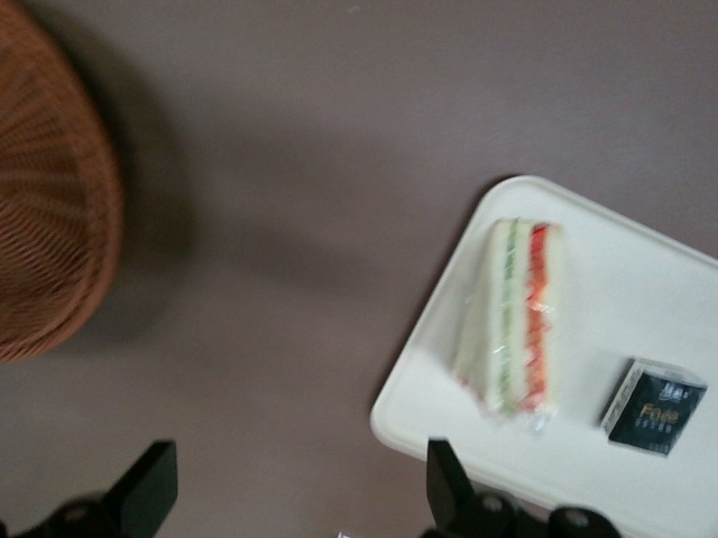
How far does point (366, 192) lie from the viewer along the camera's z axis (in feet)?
1.130

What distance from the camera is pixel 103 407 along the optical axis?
0.425m

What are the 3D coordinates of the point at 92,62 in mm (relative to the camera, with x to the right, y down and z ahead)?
(-202, -159, 324)

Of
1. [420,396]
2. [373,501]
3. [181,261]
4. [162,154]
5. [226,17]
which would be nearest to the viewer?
[226,17]

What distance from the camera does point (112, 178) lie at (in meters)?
0.295

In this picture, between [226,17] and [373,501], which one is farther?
[373,501]

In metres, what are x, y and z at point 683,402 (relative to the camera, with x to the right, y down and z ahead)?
(0.273, 0.109, 0.367)

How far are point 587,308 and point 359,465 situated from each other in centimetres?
25.8

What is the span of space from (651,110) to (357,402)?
13.16 inches

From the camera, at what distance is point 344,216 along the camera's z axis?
35.2 centimetres

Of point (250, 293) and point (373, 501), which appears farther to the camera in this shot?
point (373, 501)

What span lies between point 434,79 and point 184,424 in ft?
1.262

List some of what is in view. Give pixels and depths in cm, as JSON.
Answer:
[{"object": "wrapped wedge sandwich", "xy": [513, 317], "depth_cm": 30.8}, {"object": "small black packet", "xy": [653, 407], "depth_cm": 37.1}, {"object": "reddish-brown wicker basket", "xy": [51, 214], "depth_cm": 34.9}, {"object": "cream tray", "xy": [583, 450], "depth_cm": 40.8}]

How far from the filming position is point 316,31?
31.0cm

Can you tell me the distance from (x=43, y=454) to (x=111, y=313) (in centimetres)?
19.2

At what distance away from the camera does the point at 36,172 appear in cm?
33.9

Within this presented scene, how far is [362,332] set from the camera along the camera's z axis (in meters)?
0.383

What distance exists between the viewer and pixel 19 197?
1.138 feet
